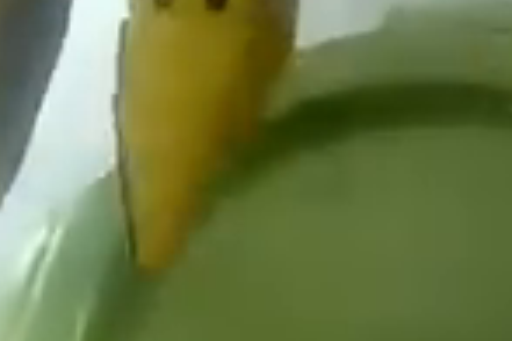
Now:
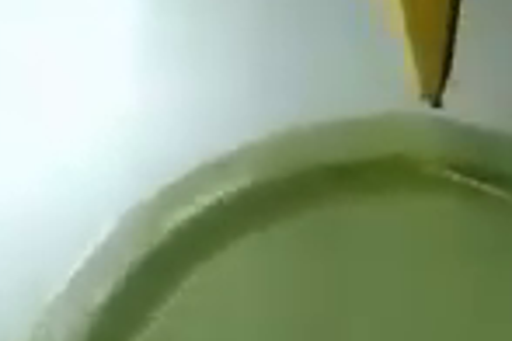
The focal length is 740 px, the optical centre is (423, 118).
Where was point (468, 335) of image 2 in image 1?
out of view
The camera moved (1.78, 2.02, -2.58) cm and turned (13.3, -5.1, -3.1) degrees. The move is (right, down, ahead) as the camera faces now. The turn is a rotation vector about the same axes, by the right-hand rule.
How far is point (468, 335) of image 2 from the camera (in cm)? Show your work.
Match in image 1: out of view, so can't triangulate
Estimated depth ~ 15.2 cm
